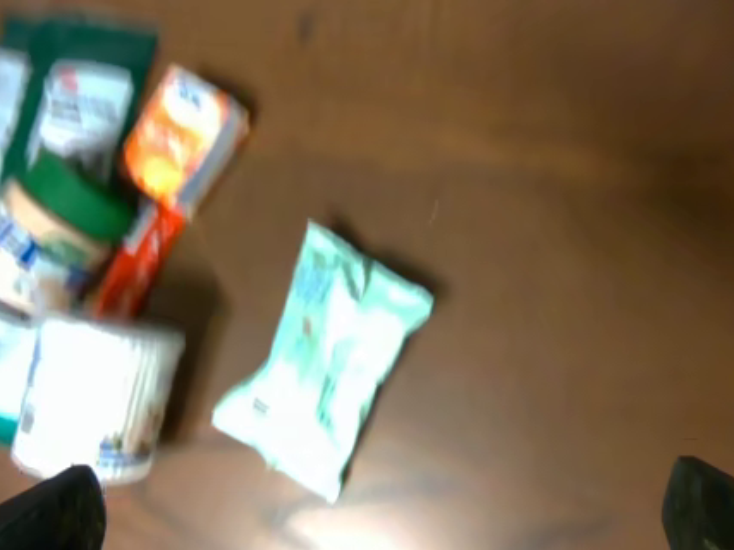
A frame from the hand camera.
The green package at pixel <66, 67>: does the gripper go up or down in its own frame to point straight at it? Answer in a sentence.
To aim directly at the green package at pixel <66, 67>, the end effector must shift, in its own frame, up.
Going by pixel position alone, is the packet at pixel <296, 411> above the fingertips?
Yes.
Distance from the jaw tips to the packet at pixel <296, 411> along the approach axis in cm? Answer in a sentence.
Measured along the approach axis, the fingertips are short of the packet at pixel <296, 411> by 18.1 cm.
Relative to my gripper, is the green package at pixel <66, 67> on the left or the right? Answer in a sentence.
Relative to the gripper, the green package at pixel <66, 67> is on the left.
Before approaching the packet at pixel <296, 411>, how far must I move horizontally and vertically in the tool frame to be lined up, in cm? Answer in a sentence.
To line the gripper up with the packet at pixel <296, 411> in its own frame, it should move 4.3 cm to the left and 10.7 cm down.
